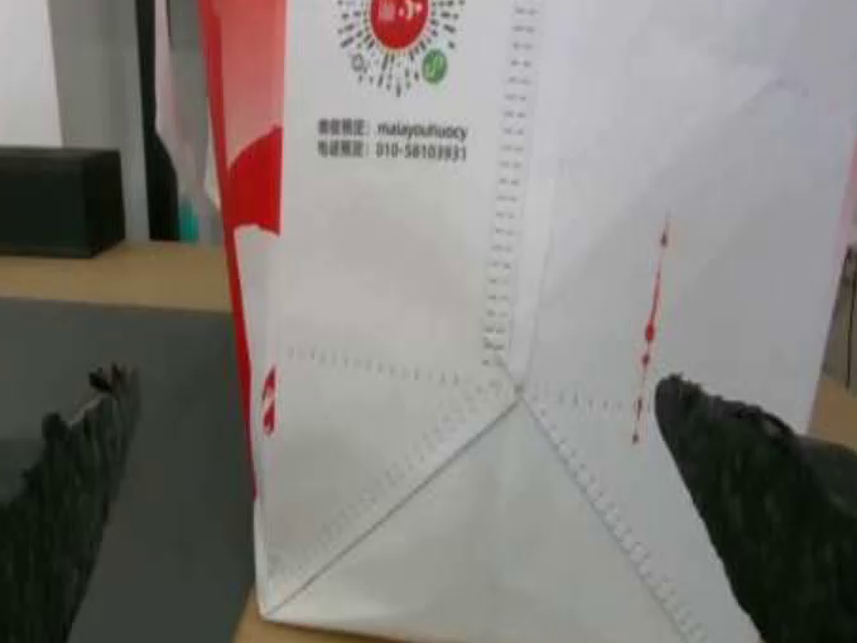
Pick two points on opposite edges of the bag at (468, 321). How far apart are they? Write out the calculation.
Real size ≈ 21.9 cm
Opposite edges: (236, 321), (827, 321)
Size in the image = 827 - 236 = 591 px
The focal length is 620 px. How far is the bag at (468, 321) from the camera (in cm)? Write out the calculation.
Distance from the camera = focal length × real size / size in the image = 620 × 21.9 / 591 = 23.0 cm
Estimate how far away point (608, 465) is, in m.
0.223
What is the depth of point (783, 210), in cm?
19.6
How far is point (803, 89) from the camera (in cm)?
18.8
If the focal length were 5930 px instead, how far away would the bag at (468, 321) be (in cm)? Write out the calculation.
Distance from the camera = focal length × real size / size in the image = 5930 × 21.9 / 591 = 219.7 cm
